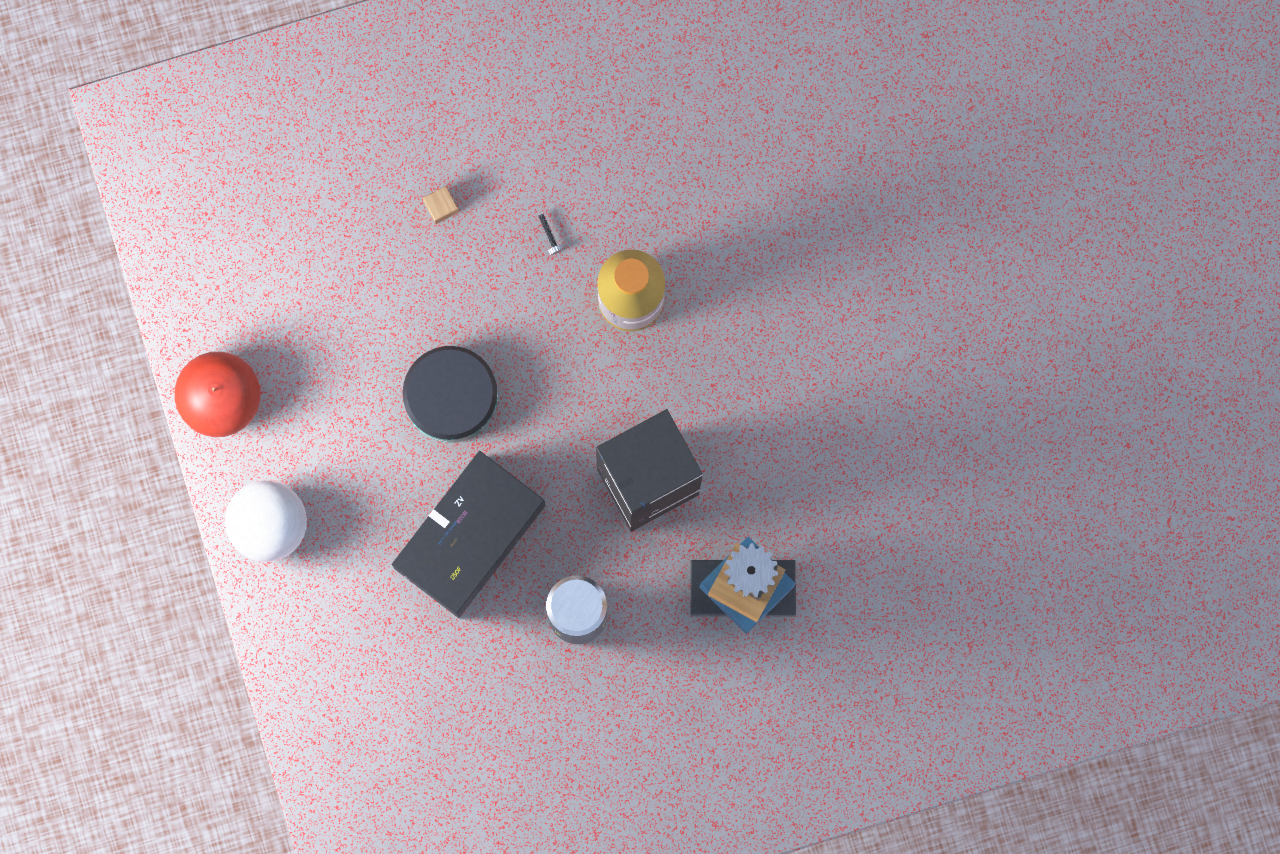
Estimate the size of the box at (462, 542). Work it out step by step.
Real size ~ 12.9 cm
Endpoints: (425, 591), (513, 476)
Size in pixels = sqrt((513 - 425)**2 + (591 - 476)**2) = 145 px
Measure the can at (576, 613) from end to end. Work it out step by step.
Real size ~ 5.9 cm
Endpoints: (576, 575), (576, 643)
Size in pixels = 643 - 575 = 68 px
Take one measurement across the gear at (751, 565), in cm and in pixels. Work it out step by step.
Real size ~ 4.2 cm
Endpoints: (749, 592), (753, 544)
Size in pixels = sqrt((753 - 749)**2 + (592 - 544)**2) = 48 px
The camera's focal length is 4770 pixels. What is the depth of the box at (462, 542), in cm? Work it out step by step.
Distance = focal length * real size / size in pixels = 4770 * 12.9 / 145 = 424.4 cm
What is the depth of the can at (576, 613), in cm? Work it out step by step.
Distance = focal length * real size / size in pixels = 4770 * 5.9 / 68 = 413.9 cm
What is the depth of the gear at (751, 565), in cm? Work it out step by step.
Distance = focal length * real size / size in pixels = 4770 * 4.2 / 48 = 417.4 cm
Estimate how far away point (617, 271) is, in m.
4.17
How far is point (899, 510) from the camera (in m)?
4.31
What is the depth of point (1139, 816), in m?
4.95
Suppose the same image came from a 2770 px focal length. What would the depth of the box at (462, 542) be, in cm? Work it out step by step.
Distance = focal length * real size / size in pixels = 2770 * 12.9 / 145 = 246.4 cm
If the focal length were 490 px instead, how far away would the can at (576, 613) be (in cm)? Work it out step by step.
Distance = focal length * real size / size in pixels = 490 * 5.9 / 68 = 42.5 cm
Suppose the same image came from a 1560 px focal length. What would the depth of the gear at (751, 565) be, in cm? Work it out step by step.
Distance = focal length * real size / size in pixels = 1560 * 4.2 / 48 = 136.5 cm
